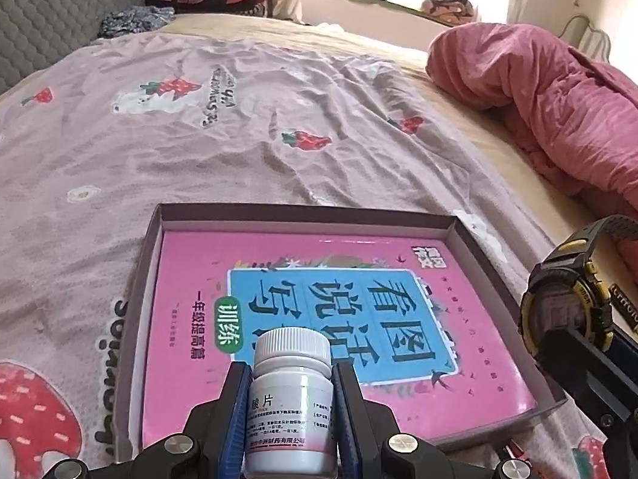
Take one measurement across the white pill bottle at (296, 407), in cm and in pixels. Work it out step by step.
True span ≈ 2.4 cm
Opposite edges: (249, 407), (333, 407)
Span in pixels = 333 - 249 = 84 px
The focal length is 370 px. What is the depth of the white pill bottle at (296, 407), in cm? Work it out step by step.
Distance = focal length * true span / span in pixels = 370 * 2.4 / 84 = 10.6 cm
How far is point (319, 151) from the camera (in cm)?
48.5
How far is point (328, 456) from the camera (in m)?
0.093
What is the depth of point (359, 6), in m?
2.284
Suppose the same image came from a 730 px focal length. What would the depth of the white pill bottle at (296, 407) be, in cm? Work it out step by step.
Distance = focal length * true span / span in pixels = 730 * 2.4 / 84 = 20.9 cm
